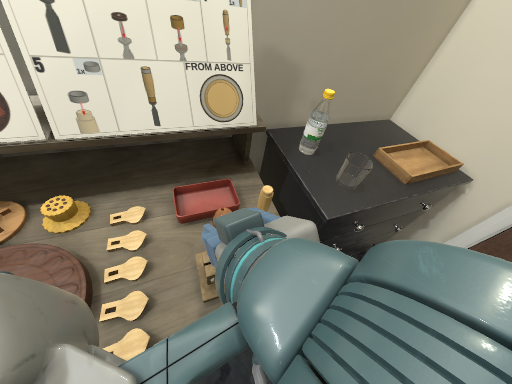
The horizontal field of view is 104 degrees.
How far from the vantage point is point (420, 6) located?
67.4 centimetres

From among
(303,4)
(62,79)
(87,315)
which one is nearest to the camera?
(87,315)

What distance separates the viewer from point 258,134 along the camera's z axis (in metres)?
0.84

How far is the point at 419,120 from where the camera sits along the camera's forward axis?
940 mm

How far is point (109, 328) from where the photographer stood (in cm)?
35.1

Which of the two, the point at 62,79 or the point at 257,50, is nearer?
the point at 62,79

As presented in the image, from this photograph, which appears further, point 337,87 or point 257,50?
point 337,87

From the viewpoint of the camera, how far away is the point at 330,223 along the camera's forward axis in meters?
0.62

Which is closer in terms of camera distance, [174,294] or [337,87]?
[174,294]

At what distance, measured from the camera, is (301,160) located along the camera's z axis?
0.71m

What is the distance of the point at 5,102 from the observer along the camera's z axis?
1.155 feet

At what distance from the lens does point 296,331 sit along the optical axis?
7.9cm

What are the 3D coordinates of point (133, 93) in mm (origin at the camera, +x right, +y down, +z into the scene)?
(-251, -202, 412)

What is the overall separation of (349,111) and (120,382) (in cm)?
106.5

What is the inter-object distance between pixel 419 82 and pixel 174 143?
3.603ft

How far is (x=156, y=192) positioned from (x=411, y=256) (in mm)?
590

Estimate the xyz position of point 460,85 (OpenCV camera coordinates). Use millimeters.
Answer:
(801, -417, 788)

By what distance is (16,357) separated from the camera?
0.07m

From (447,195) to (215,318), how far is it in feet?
3.85

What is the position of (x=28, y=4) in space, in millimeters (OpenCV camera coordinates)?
(-369, -304, 326)

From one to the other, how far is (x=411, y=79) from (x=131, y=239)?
1.24 meters

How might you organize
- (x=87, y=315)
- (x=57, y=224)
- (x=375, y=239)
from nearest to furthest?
1. (x=87, y=315)
2. (x=57, y=224)
3. (x=375, y=239)

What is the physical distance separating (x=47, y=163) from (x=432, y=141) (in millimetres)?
1434
